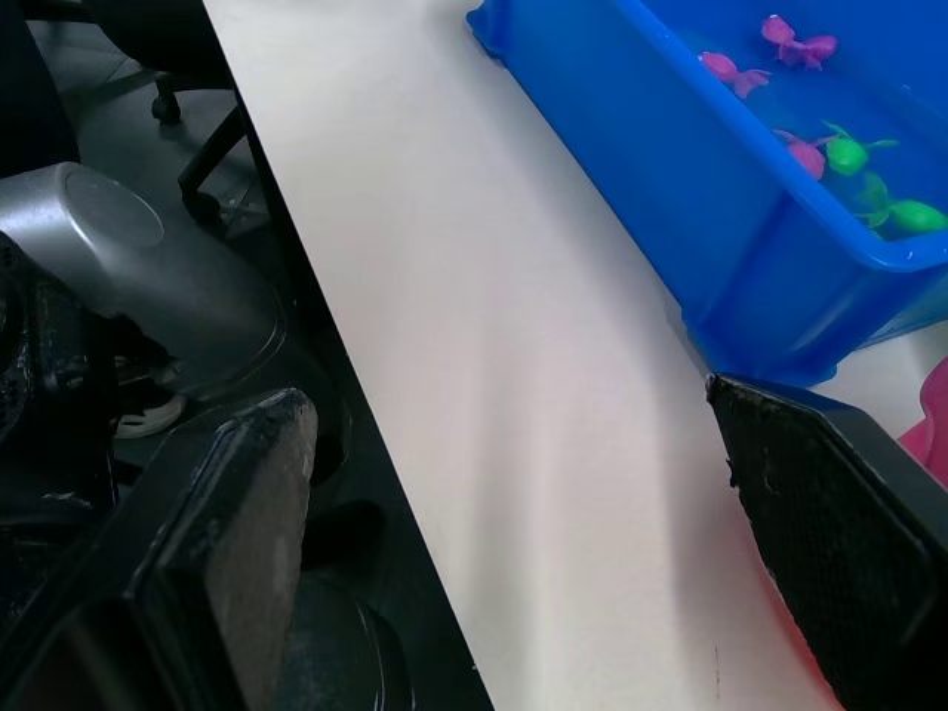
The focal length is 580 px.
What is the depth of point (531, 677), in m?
0.186
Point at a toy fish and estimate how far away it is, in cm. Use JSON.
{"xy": [913, 215], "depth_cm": 27.5}
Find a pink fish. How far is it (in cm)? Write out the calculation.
Pixel: (810, 51)
Edge pixels: (761, 33), (828, 57)
Size in pixels = √((828 - 761)² + (57 - 33)²) = 71 px
Physical size ≈ 4.4 cm
Depth = focal length · physical size / size in pixels = 580 · 4.4 / 71 = 35.9 cm
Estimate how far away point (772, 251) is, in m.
0.210
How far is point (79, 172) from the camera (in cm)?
30.9
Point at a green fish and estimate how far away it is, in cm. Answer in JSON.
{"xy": [848, 154], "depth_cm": 29.6}
